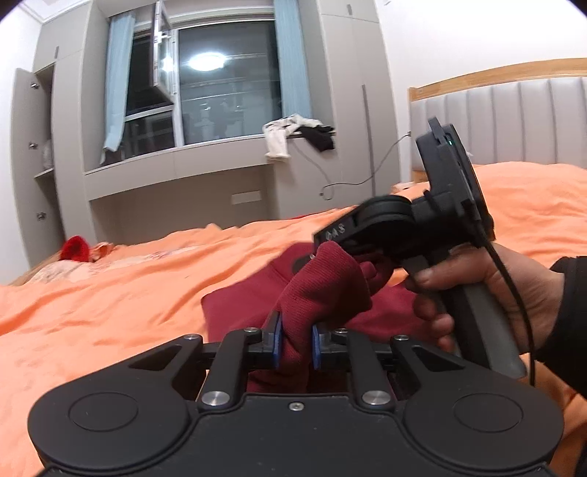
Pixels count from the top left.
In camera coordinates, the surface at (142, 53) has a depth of 1.7 m.
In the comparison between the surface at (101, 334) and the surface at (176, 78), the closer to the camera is the surface at (101, 334).
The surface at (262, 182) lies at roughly 2.3 m from the camera.
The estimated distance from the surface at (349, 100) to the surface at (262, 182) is 1.0 m.
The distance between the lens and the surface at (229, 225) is 2.3 m.
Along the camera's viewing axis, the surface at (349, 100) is 1.8 m out.
